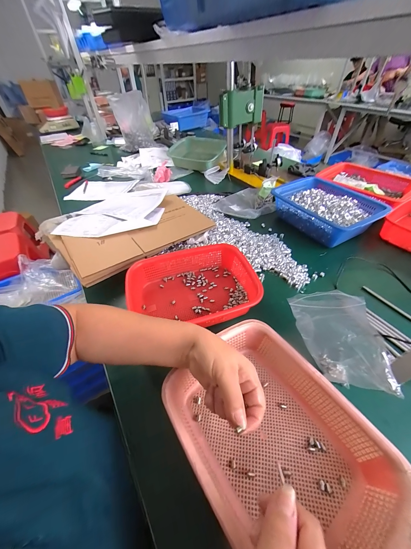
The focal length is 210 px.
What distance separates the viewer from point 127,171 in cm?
108.0

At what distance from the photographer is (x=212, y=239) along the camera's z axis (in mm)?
672

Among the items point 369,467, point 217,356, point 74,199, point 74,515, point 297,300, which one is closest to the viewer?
point 74,515

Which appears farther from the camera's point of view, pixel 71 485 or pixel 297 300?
pixel 297 300

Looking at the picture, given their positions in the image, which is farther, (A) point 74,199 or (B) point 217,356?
(A) point 74,199

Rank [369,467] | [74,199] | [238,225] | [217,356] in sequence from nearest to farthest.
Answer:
[217,356] < [369,467] < [238,225] < [74,199]

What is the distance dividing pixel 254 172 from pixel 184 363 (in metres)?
1.01

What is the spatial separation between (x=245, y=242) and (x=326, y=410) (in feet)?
1.51

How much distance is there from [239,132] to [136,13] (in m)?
0.53

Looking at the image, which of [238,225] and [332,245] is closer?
[332,245]

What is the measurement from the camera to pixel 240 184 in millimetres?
1055

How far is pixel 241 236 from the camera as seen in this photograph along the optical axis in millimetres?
690

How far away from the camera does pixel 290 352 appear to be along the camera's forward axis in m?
0.36

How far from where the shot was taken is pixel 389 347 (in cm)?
38.5

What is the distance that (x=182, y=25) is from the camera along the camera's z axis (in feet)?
1.70

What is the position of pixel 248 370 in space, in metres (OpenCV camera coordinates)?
(0.055, 0.122, 0.268)

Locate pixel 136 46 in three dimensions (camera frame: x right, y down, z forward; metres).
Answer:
(-0.234, -0.776, 0.717)

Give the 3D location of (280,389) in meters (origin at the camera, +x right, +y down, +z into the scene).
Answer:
(0.134, 0.206, 0.378)

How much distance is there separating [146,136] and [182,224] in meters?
1.05

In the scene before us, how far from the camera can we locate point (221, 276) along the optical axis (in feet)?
1.87

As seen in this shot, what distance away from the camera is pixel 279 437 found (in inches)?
13.24

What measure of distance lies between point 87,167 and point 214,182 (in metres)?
0.75

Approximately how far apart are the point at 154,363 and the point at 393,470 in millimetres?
332
